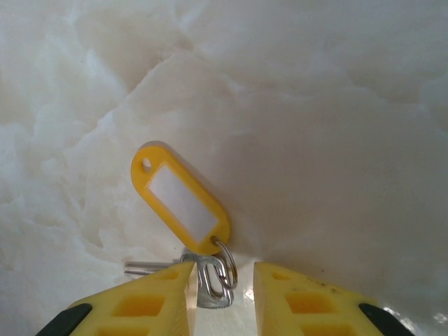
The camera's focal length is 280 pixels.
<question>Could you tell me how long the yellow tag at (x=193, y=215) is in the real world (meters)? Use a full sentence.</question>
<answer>The overall length of the yellow tag at (x=193, y=215) works out to 0.044 meters.</answer>
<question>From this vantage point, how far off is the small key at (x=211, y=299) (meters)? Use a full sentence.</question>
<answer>In this image, the depth of the small key at (x=211, y=299) is roughly 0.110 meters.</answer>
